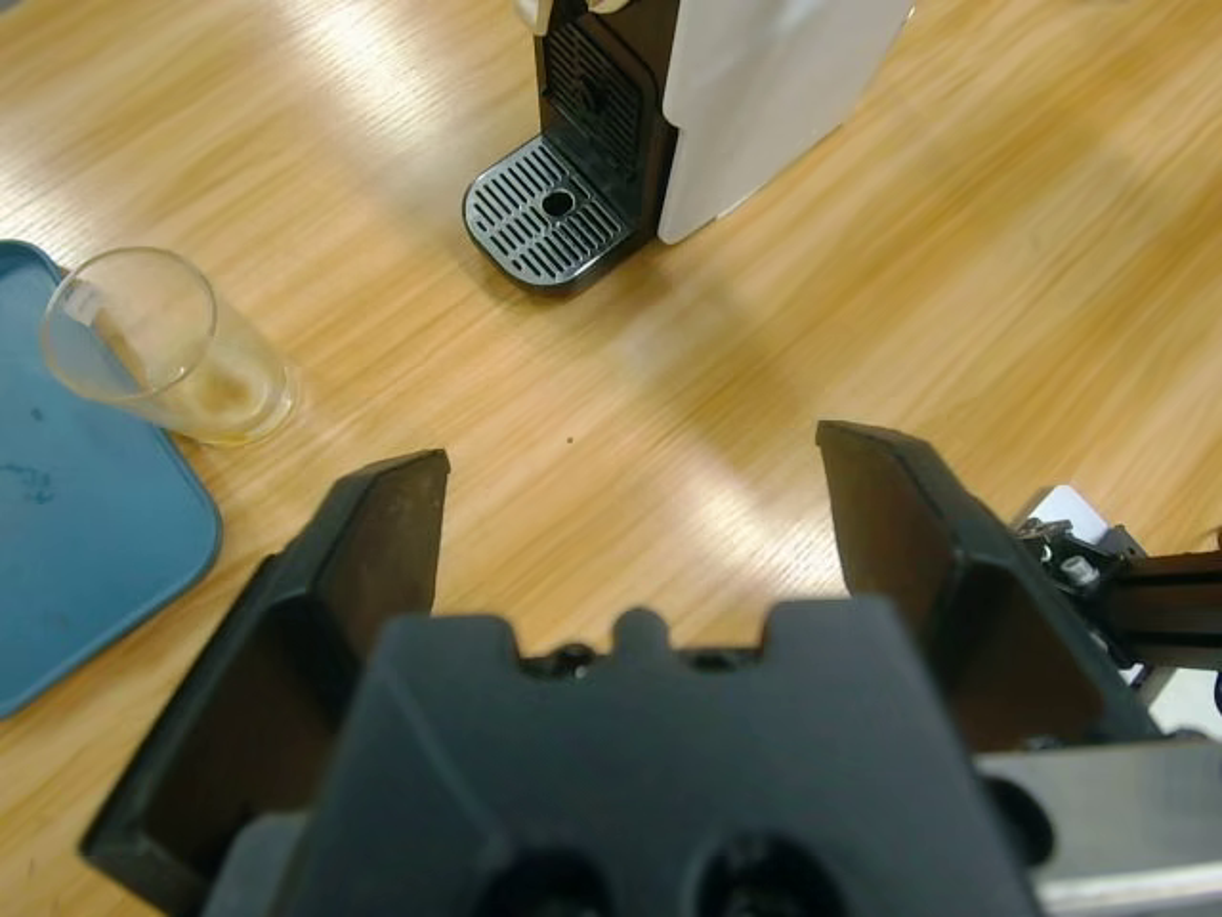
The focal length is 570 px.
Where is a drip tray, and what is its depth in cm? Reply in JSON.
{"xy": [531, 211], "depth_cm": 33.0}
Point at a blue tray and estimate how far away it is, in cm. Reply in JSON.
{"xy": [107, 520], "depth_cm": 29.8}
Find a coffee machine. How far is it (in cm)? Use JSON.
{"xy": [676, 104], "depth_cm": 24.3}
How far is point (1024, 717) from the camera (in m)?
0.071
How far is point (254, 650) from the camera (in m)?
0.069
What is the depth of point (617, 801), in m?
0.043
